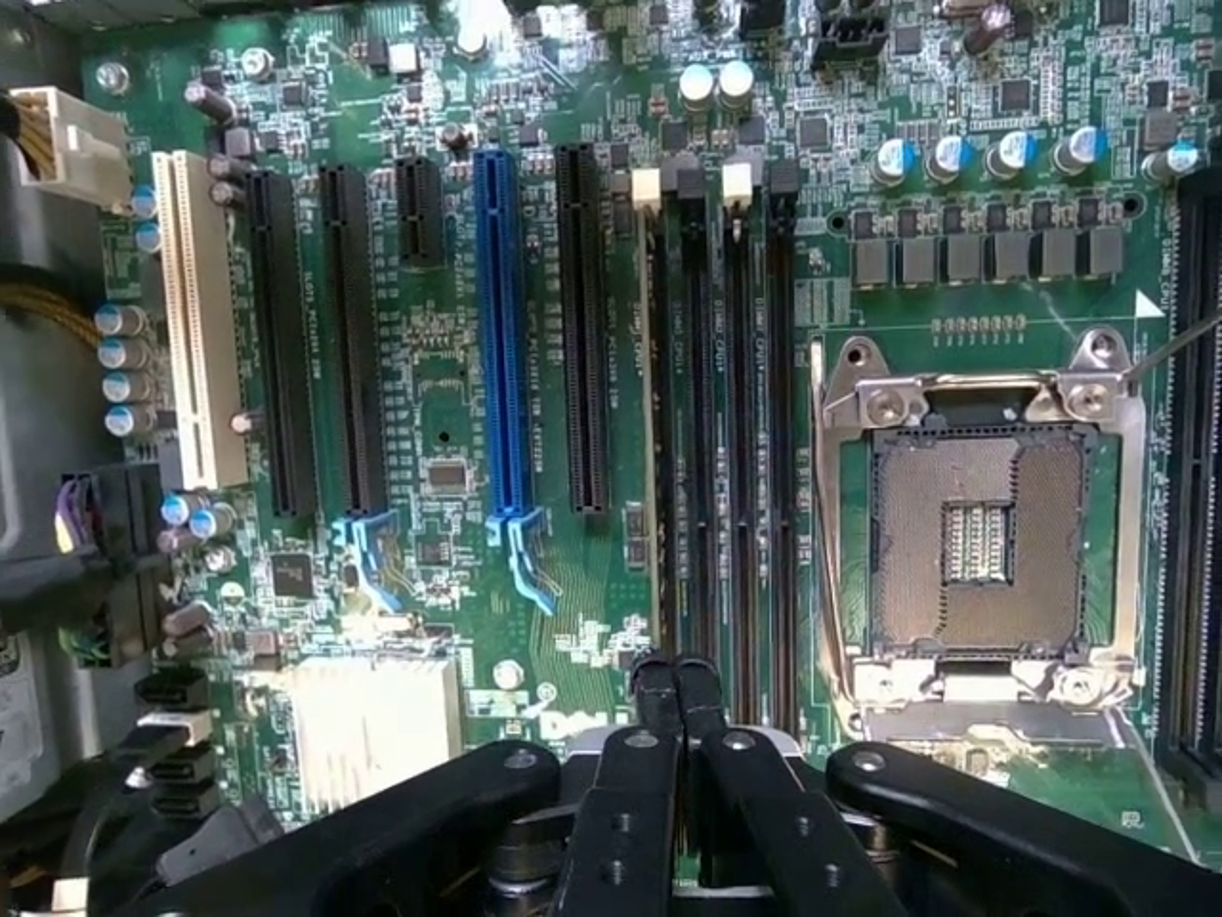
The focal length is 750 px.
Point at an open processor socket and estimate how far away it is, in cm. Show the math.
Location: (986, 526)
Edge pixels: (977, 374), (987, 720)
Size in pixels = sqrt((987 - 977)^2 + (720 - 374)^2) = 346 px
Actual size ≈ 8.5 cm
Distance = focal length * actual size / size in pixels = 750 * 8.5 / 346 = 18.4 cm
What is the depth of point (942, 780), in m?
0.098
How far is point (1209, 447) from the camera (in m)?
0.176
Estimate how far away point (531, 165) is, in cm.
18.9
